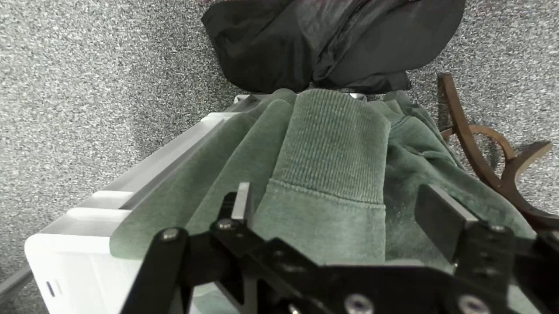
Say which is nearer to the lens: the spot at (505, 119) or the spot at (91, 280). -> spot at (91, 280)
What is the distance between the camera and the spot at (93, 220) in centimeters? A rough figure will do. -> 26
Tell me if the pale grey rectangular plastic crate @ (83, 261) is nearer to the camera than 20cm. -> No.
How far is the spot at (122, 287) from me, looking through this camera in centimeters? A rough figure will do. -> 34
I'd like the distance from the camera to the spot at (367, 218). Report lengths in centimeters. A rough figure will do. -> 19
How much distance separates the camera from the spot at (484, 95) in centimeters? A rough figure will do. -> 85
Work out how far the spot at (73, 104) is from the camera's viewpoint. Report lengths in centimeters. A rough figure will do. -> 99
